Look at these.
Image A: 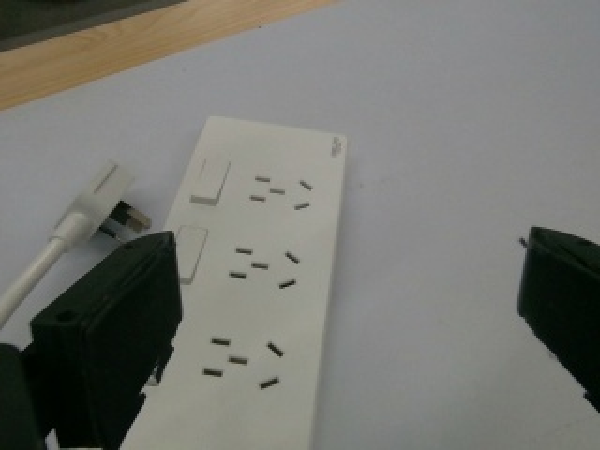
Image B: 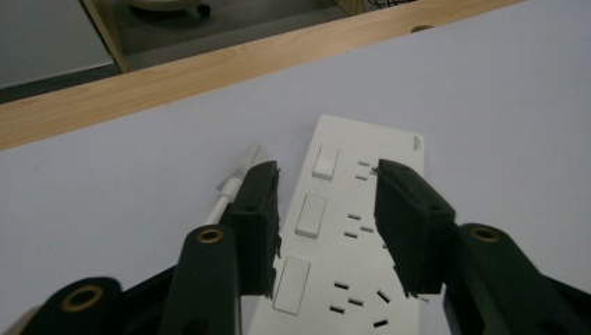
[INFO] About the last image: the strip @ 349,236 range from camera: 18.5 cm
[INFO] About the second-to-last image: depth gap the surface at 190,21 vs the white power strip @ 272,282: 18.0 cm
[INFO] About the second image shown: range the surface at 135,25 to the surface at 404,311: 178.6 cm
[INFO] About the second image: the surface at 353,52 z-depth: 34.1 cm
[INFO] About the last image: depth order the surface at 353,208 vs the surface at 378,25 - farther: the surface at 378,25
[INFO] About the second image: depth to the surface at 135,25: 151.0 cm
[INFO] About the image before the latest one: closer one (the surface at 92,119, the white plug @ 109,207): the white plug @ 109,207
